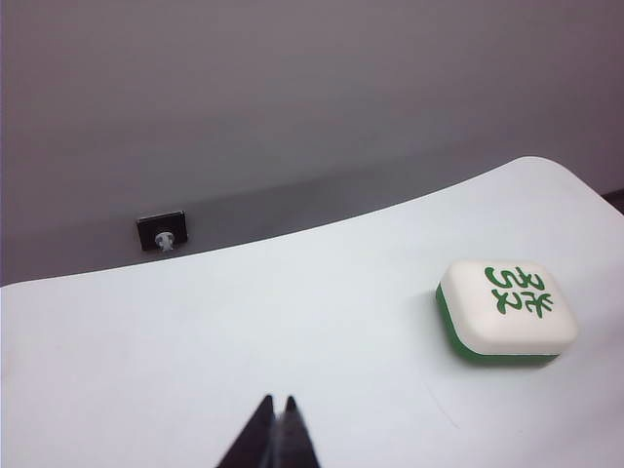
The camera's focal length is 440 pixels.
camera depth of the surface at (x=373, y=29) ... 75 cm
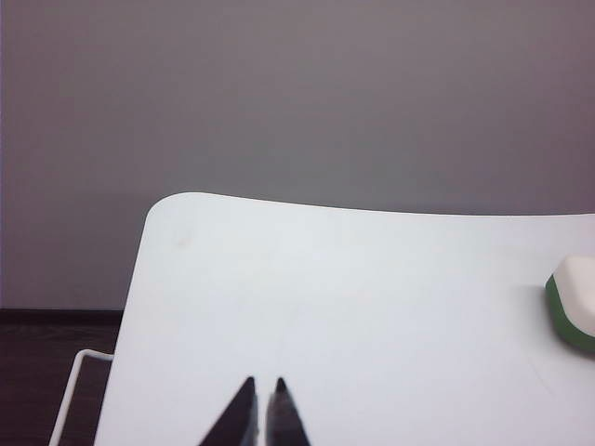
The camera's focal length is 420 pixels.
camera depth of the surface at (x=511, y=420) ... 32 cm
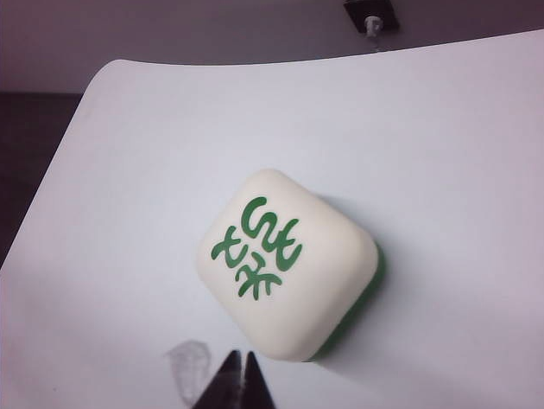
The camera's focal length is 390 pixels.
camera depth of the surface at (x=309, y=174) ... 30 cm
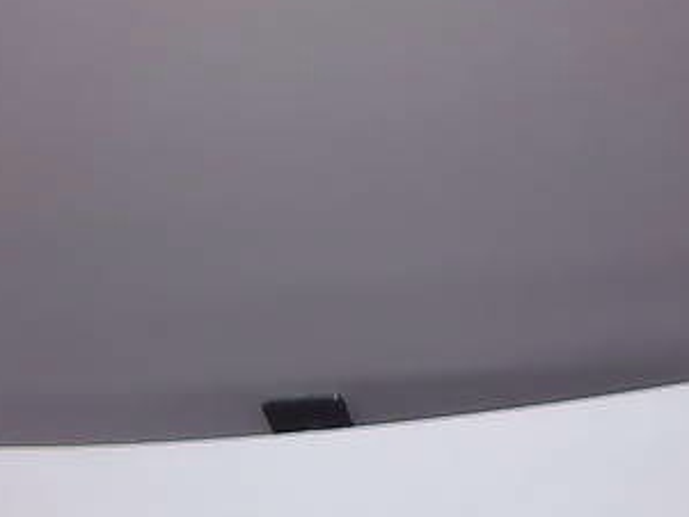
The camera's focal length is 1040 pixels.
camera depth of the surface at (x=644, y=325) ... 89 cm
